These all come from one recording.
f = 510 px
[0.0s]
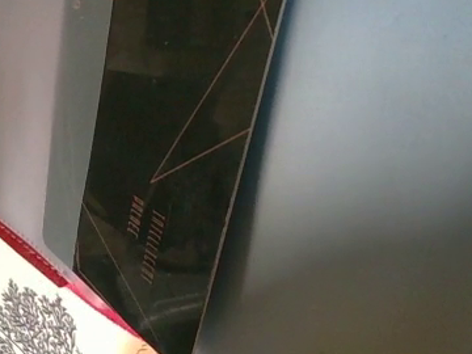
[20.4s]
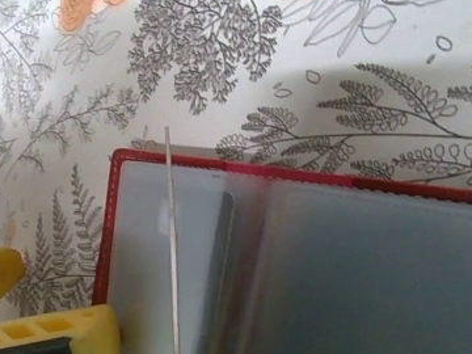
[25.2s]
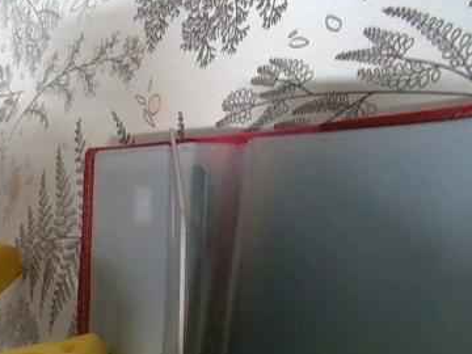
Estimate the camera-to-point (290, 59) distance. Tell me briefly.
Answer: It's about 5.3 in away.
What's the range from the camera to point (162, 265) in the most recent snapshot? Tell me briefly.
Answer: Depth: 5.8 in.
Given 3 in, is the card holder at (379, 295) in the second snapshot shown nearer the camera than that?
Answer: No.
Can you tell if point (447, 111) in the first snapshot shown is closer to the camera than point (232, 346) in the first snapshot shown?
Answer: Yes.
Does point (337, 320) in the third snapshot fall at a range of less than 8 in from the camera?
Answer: Yes.
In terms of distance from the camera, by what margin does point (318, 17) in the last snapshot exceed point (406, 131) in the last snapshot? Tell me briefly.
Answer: By about 1.0 in.
